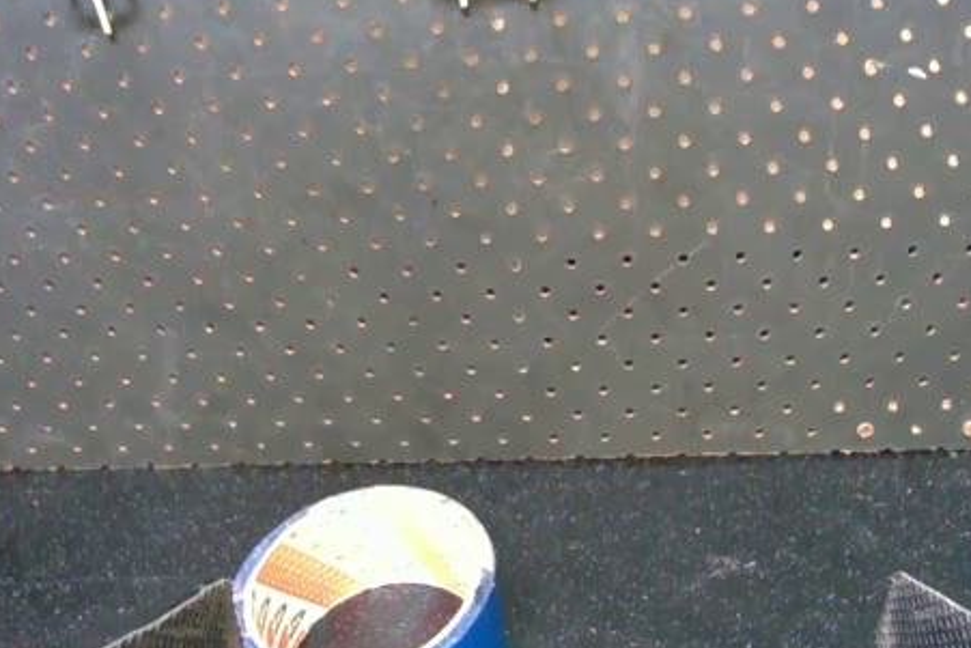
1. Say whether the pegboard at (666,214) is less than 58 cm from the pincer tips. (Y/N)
Y
